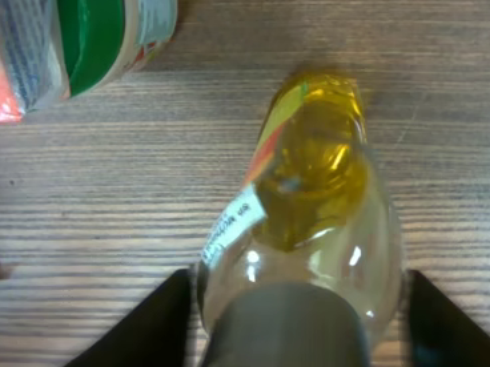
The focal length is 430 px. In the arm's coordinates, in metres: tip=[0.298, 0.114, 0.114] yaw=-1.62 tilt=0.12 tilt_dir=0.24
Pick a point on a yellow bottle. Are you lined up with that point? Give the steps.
Yellow bottle: pixel (305, 232)
Going straight down, the gripper lands at: (309, 124)
Gap right in the picture ≈ 0.001 m
Gap up in the picture ≈ 0.013 m, after correcting for the viewing angle (in raw pixels, the point is below the landing spot)
Picture right, in the arm's axes = (cos(yaw), sin(yaw)) = (cos(-1.62), sin(-1.62)) = (-0.049, -0.999)
Picture up, in the arm's axes = (-sin(yaw), cos(yaw)) = (0.999, -0.049)
Move = gap right × picture right + gap up × picture up = 0.001 × (-0.049, -0.999) + 0.013 × (0.999, -0.049) = (0.013, -0.002) m
Goal = tip + move = (0.298, 0.114) + (0.013, -0.002) = (0.311, 0.112) m
Distance to move = √(0.013² + (-0.002)²) = 0.013 m
Lined up (within 0.02 m)? 0.013 < 0.02, so yes
